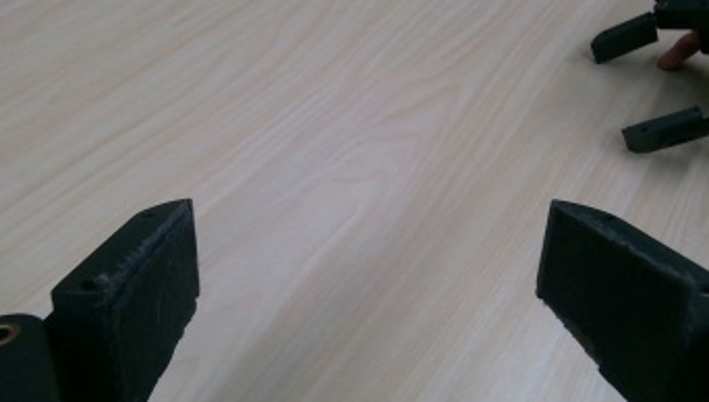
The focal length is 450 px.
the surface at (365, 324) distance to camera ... 9in
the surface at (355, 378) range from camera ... 8in
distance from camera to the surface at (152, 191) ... 10in
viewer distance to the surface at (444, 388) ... 8in
